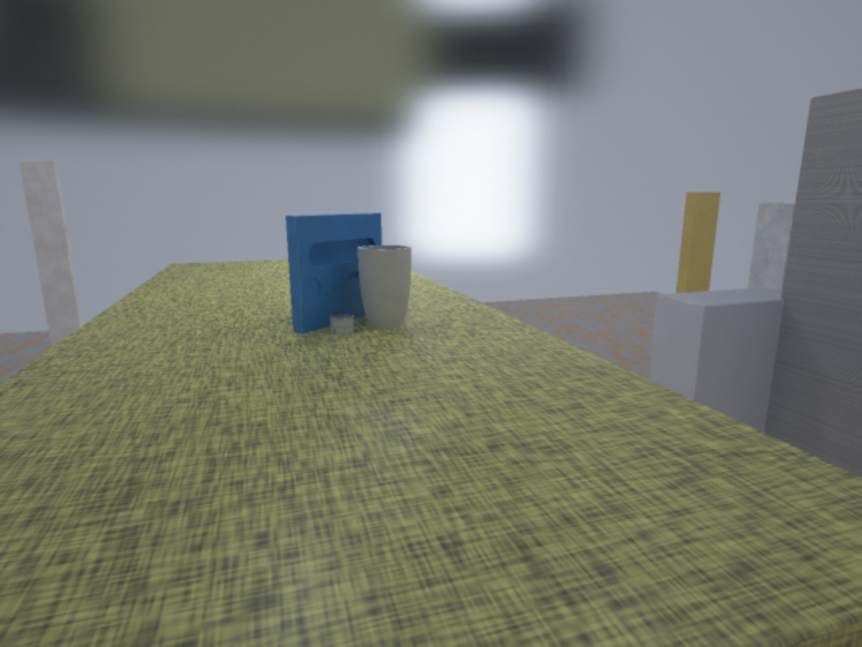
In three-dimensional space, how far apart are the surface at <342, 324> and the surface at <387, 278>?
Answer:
approx. 9.6cm
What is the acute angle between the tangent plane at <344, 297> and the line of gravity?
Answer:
approx. 0 deg
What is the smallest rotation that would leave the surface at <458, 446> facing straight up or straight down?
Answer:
approx. 0 deg
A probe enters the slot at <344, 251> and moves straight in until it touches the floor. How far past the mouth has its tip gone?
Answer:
approx. 1.3cm
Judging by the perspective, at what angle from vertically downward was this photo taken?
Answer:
approx. 77 deg
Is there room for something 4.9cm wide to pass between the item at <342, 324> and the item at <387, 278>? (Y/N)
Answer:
N
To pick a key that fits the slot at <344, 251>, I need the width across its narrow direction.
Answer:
approx. 3.6cm
